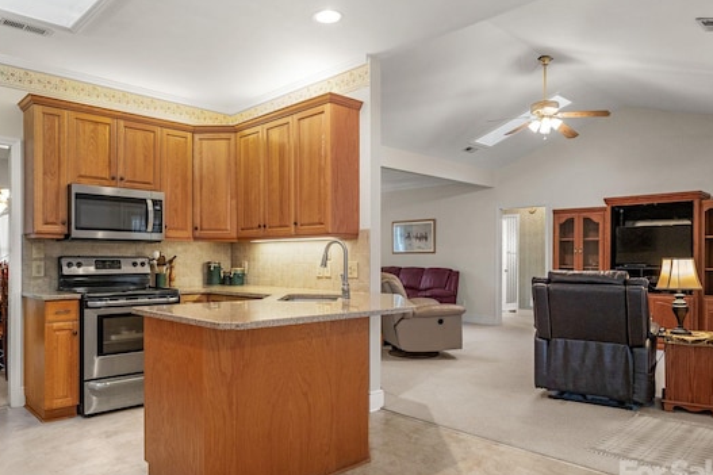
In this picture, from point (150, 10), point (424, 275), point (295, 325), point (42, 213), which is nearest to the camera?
point (295, 325)

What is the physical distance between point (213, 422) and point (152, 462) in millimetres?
632

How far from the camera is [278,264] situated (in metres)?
4.84

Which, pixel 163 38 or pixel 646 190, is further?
pixel 646 190

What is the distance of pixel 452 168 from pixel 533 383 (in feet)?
14.9

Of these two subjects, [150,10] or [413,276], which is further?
[413,276]

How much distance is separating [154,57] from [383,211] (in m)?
7.29

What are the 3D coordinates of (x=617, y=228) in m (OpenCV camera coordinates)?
(3.84, -0.13, 7.68)

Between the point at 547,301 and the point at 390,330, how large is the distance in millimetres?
2227

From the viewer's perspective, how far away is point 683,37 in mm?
4389

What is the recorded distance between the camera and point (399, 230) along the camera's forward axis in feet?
34.5

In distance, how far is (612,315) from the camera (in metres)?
3.96

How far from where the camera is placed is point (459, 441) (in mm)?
3219

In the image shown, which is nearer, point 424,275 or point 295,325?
point 295,325

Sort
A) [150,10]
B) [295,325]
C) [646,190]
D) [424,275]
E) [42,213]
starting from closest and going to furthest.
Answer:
1. [295,325]
2. [150,10]
3. [42,213]
4. [646,190]
5. [424,275]

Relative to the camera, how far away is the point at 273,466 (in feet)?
7.85

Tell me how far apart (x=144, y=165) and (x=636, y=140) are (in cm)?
706

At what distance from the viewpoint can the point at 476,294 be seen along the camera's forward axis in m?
9.28

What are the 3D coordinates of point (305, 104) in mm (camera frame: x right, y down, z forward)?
(-417, -1061, 4044)

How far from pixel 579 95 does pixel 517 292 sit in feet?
17.5

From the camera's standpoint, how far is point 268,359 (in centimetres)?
238

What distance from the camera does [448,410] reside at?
12.7 ft

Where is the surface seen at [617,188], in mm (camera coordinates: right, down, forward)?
(4018, -745, 8059)
